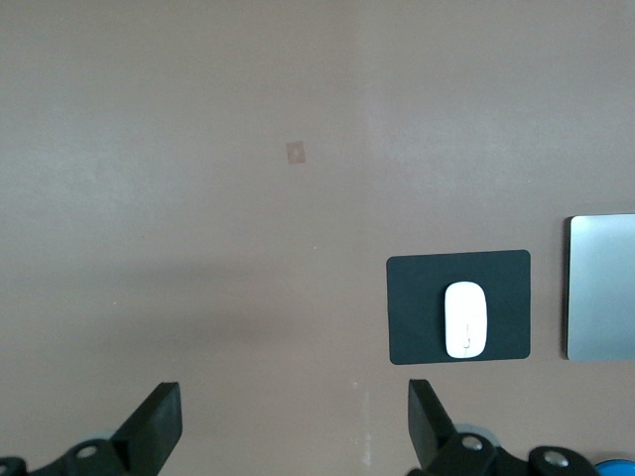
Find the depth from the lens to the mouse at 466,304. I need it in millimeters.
542
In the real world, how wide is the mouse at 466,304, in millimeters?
58
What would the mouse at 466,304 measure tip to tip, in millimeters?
112
